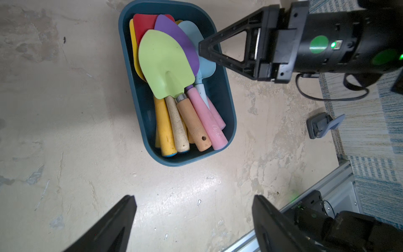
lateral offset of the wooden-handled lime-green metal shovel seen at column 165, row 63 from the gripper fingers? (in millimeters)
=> left 46 mm
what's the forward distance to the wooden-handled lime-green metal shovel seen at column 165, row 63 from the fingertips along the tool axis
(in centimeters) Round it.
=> ~17 cm
